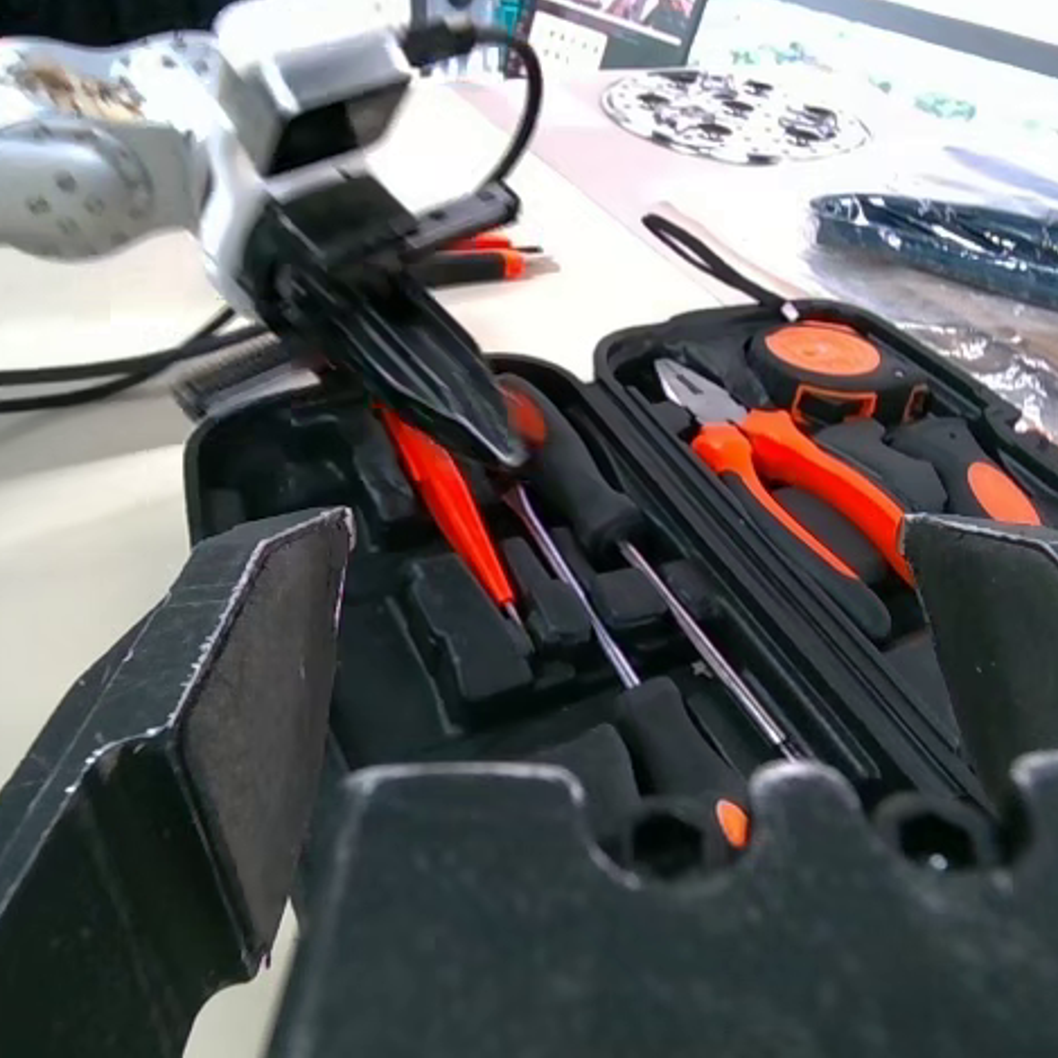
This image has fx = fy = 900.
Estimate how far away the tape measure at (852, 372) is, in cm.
35.1
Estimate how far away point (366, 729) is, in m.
0.227
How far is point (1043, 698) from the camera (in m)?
0.074
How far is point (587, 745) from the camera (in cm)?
22.0
